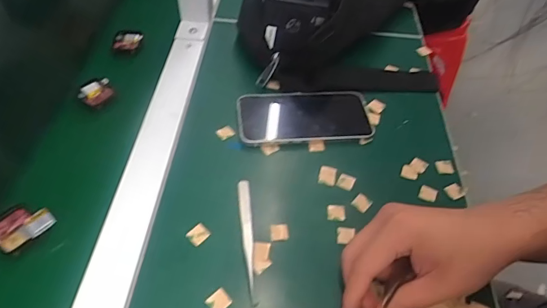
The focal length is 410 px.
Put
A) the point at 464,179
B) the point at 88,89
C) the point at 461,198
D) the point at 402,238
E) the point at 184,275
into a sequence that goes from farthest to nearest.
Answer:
the point at 464,179 → the point at 184,275 → the point at 88,89 → the point at 461,198 → the point at 402,238

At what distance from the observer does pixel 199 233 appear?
36.3cm

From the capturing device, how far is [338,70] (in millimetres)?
492

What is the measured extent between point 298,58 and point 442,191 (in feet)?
0.72

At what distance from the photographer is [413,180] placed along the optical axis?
420mm

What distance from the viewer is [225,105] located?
1.913ft

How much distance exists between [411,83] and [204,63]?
0.27 metres

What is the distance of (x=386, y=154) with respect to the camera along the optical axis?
446mm

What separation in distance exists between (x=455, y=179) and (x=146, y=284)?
1.261 ft

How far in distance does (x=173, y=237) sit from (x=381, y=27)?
15.71 inches

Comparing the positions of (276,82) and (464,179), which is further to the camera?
(464,179)

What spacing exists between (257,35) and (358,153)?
0.18 meters

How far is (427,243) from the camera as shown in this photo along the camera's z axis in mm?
294

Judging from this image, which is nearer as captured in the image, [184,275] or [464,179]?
[184,275]

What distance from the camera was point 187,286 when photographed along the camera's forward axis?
1.732 feet

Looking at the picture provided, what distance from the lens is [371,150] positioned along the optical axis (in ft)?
1.47

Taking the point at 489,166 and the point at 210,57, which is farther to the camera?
the point at 489,166

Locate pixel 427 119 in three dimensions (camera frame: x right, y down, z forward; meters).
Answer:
(0.175, -0.039, 0.465)

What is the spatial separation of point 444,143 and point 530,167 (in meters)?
1.19

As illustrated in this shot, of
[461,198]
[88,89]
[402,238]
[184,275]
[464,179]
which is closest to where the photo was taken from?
[402,238]

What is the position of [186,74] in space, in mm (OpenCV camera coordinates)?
(-115, -105, 542)

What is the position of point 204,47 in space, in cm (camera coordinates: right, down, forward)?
(-9.2, -14.2, 54.5)

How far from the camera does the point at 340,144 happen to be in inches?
17.49
